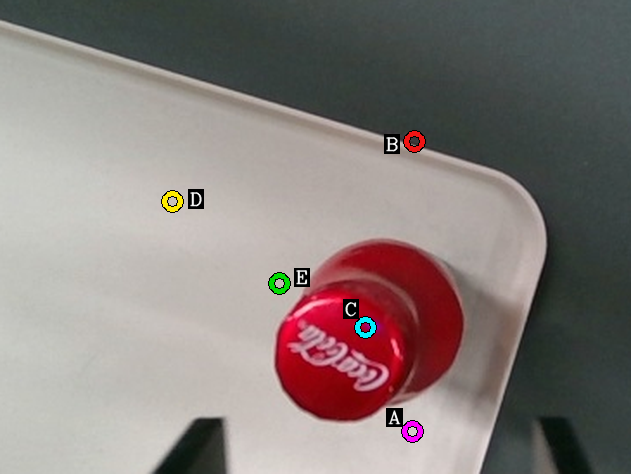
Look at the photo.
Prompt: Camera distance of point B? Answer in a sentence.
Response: I'd say 12.6 inches.

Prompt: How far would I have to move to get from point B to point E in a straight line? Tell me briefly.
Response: Close to 3.7 inches.

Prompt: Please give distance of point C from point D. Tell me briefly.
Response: Somewhere around 8.8 inches.

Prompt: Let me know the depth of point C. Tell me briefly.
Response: Depth: 5.3 inches.

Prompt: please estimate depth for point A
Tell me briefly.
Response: Somewhere near 12.4 inches.

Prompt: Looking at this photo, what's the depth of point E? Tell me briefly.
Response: Looks like 13.0 inches.

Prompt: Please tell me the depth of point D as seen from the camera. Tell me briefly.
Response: 13.4 inches or so.

